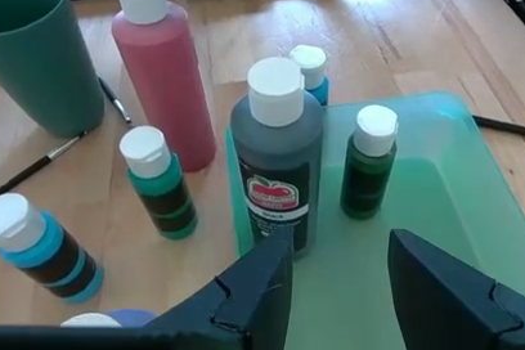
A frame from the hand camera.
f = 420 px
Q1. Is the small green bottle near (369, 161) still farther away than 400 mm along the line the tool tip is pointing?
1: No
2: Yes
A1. 1: No

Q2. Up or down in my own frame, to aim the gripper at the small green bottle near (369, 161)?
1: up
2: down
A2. 2: down

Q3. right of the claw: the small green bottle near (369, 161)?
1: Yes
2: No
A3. 1: Yes

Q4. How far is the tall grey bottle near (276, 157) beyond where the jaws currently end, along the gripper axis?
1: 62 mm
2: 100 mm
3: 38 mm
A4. 2: 100 mm

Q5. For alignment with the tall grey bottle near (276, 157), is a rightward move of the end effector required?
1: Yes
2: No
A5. 2: No

